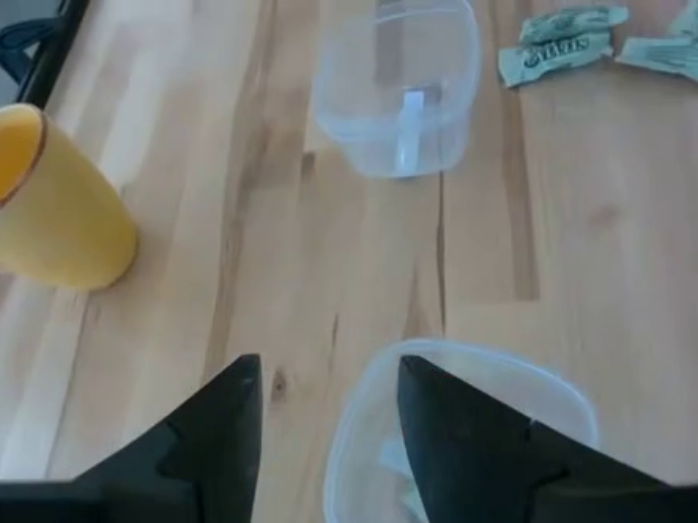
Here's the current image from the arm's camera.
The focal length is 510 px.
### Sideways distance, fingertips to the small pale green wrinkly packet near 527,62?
For the small pale green wrinkly packet near 527,62: 12.8 cm to the right.

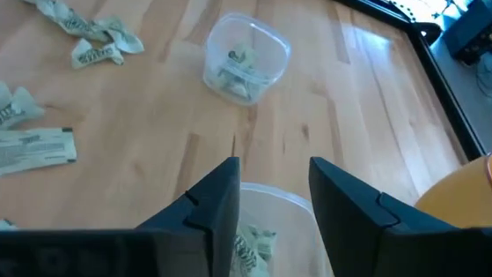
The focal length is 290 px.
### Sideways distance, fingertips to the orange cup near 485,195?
For the orange cup near 485,195: 17.4 cm to the right.

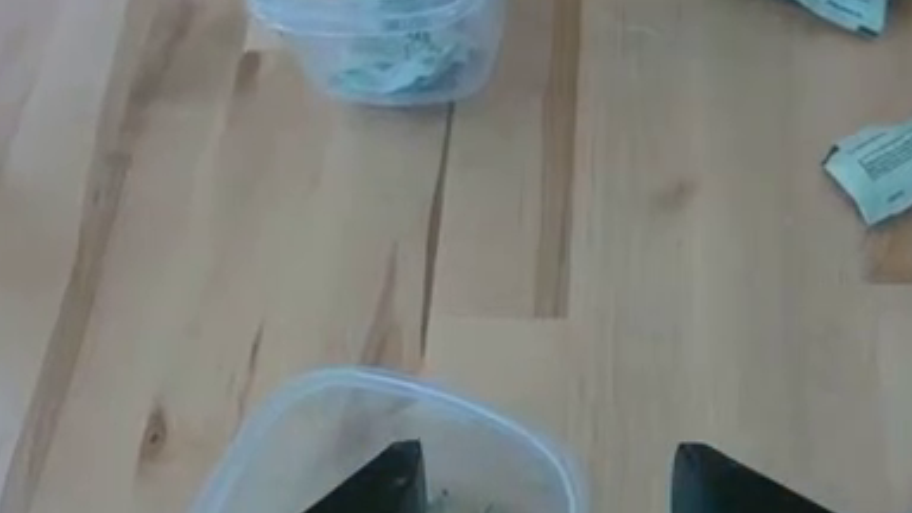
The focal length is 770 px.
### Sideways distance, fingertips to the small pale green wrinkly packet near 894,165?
For the small pale green wrinkly packet near 894,165: 11.5 cm to the right.

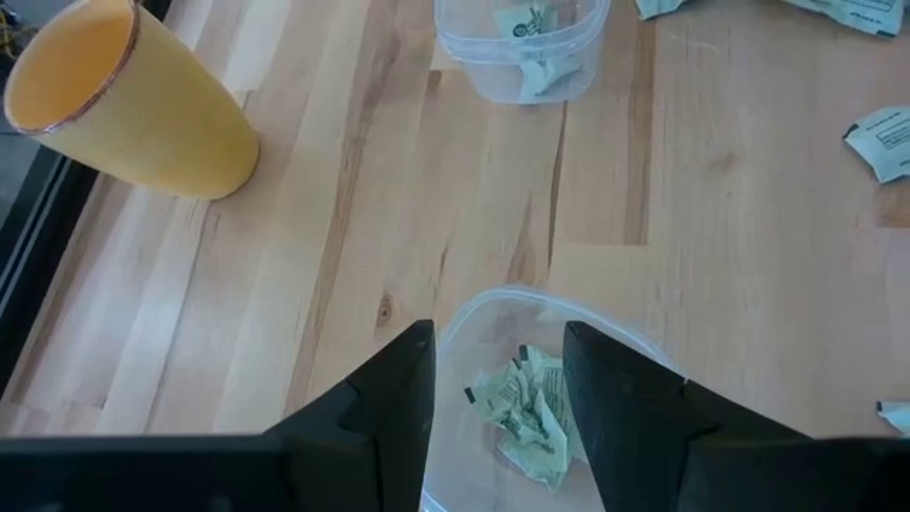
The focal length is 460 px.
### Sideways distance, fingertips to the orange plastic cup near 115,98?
For the orange plastic cup near 115,98: 17.1 cm to the left.

